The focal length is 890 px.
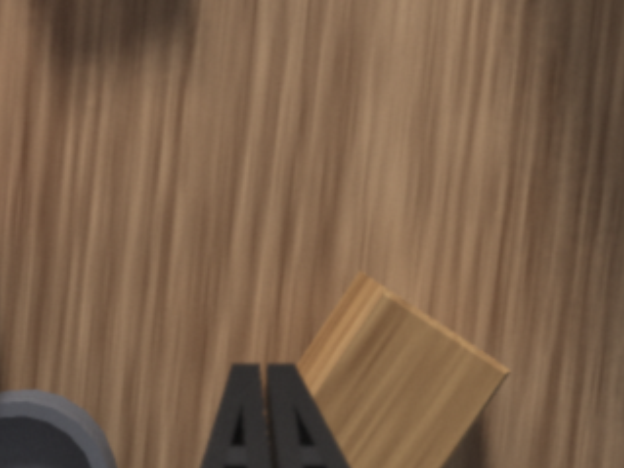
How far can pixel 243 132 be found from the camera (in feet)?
0.709

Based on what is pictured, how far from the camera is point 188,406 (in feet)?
0.721

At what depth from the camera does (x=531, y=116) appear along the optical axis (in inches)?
8.81

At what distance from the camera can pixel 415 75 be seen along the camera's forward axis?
0.721 feet

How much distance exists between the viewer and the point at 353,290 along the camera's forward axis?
0.703ft

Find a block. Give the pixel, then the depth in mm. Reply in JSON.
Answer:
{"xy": [396, 392], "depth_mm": 196}

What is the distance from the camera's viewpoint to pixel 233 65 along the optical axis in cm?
21.5

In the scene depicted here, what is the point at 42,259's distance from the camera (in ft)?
0.699

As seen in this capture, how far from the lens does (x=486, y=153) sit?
8.79 inches
